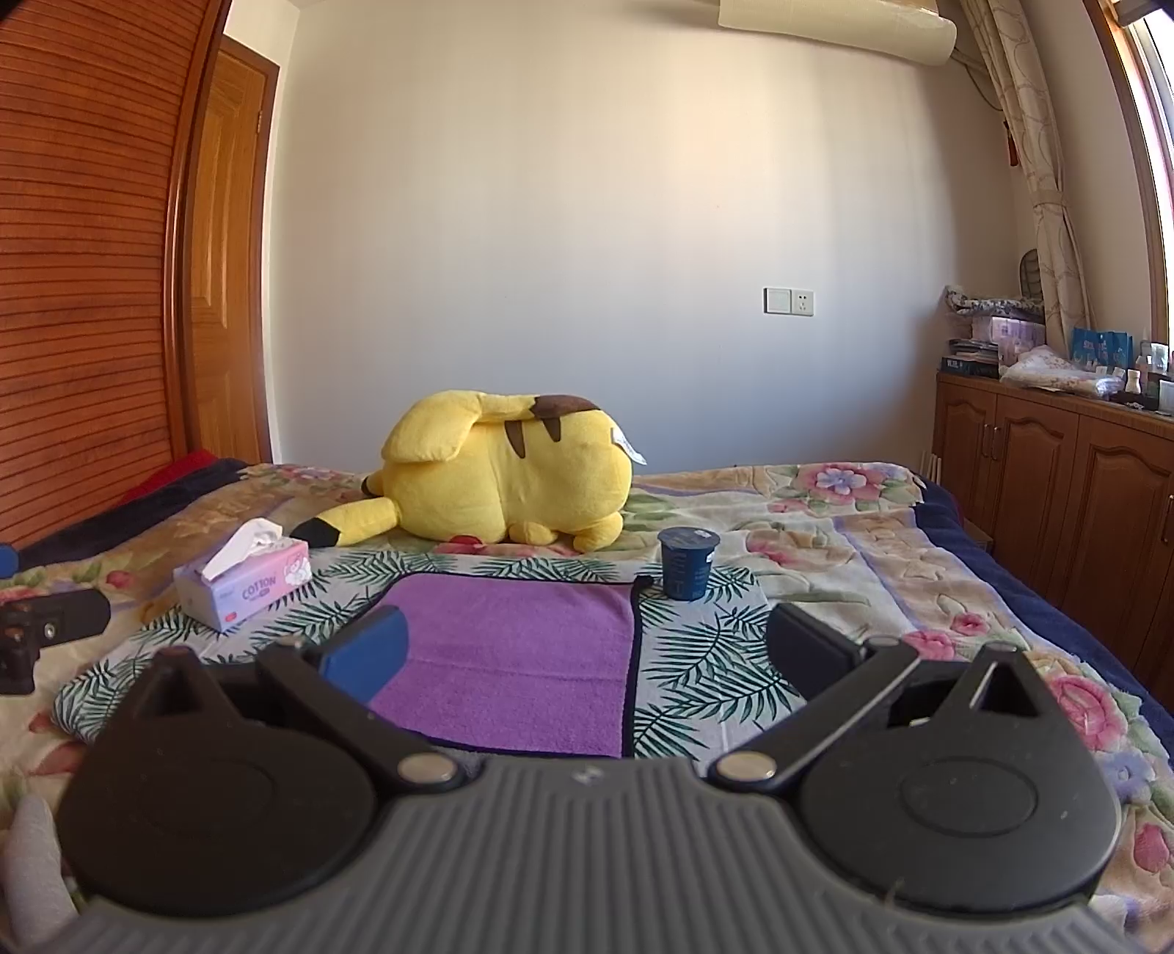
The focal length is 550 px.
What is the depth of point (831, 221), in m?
1.543
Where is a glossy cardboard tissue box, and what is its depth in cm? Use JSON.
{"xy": [246, 588], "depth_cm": 49.3}
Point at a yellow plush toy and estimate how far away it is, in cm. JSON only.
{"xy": [527, 468], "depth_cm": 78.3}
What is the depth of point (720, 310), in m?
1.667
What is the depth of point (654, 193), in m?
1.585
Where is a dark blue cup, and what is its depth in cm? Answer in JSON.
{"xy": [687, 548], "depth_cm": 56.4}
